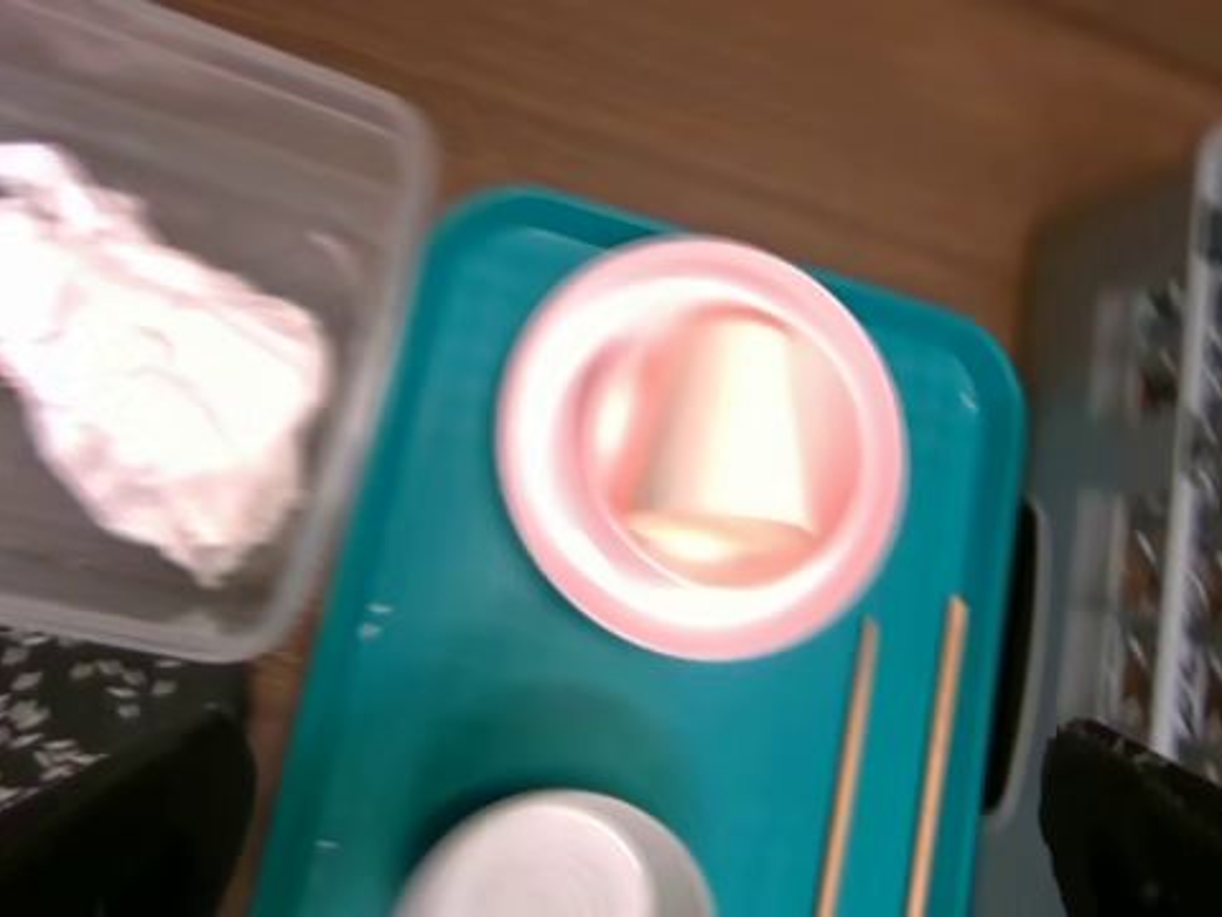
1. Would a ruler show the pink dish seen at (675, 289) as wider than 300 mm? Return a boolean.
false
